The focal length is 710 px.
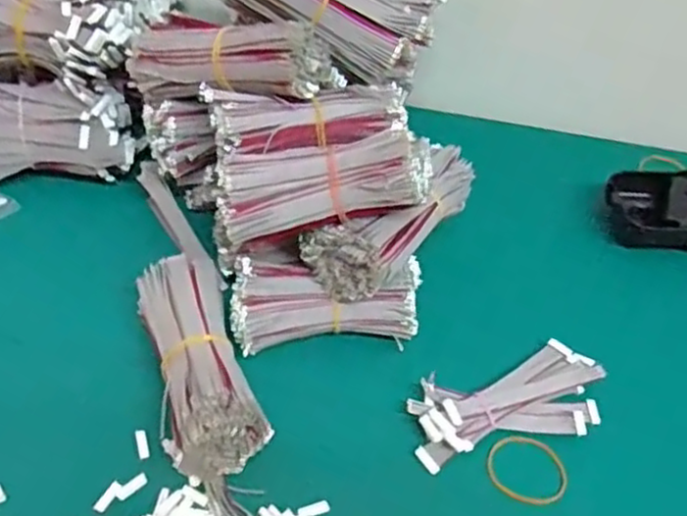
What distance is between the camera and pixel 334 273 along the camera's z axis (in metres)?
0.352

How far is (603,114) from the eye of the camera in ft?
1.745

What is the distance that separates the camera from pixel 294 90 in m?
0.346

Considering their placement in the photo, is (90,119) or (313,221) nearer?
(313,221)

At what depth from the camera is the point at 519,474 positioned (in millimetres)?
336

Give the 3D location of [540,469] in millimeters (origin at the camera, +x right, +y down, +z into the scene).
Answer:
(95, 102, 337)

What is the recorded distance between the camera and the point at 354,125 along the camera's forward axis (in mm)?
360

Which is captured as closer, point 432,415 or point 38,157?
point 432,415

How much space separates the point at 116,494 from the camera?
31.9 centimetres

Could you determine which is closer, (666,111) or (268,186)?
(268,186)

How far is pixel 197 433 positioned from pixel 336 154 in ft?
0.463

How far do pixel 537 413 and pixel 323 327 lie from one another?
116 millimetres

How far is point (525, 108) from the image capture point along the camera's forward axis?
539mm

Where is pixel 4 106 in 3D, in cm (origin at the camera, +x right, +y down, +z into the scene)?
(-19.6, -8.8, 41.8)

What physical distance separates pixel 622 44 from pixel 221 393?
0.394 m

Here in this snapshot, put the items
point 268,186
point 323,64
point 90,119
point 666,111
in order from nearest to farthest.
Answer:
point 268,186, point 323,64, point 90,119, point 666,111

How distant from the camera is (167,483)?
0.322m

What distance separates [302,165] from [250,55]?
0.067 metres

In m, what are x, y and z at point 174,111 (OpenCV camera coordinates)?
(-0.090, -0.079, 0.383)

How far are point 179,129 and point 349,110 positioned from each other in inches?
3.76

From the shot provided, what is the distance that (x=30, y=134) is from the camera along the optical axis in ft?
1.373

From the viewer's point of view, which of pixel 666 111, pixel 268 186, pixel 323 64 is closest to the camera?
pixel 268 186

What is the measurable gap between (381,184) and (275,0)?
0.106m
